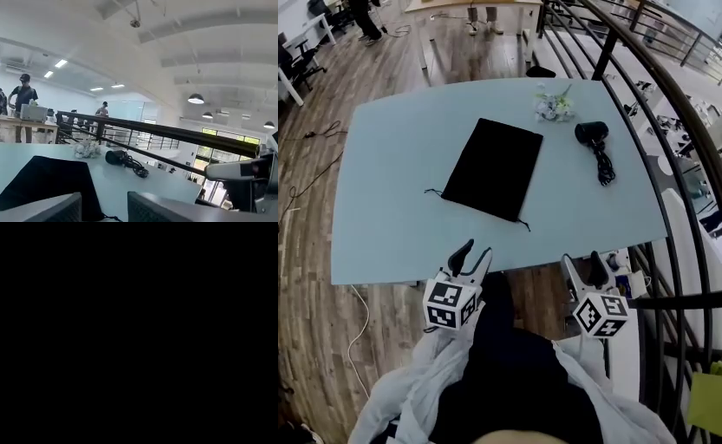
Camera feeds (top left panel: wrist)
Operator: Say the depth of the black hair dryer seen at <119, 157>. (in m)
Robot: 0.6 m
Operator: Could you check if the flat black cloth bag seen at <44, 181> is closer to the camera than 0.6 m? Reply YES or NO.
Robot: YES
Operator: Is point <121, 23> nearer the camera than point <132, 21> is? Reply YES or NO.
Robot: NO
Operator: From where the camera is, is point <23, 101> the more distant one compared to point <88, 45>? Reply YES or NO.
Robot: NO
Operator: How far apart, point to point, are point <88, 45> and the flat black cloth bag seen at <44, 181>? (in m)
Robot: 3.1 m
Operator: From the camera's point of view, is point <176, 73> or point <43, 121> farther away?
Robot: Point <176, 73>
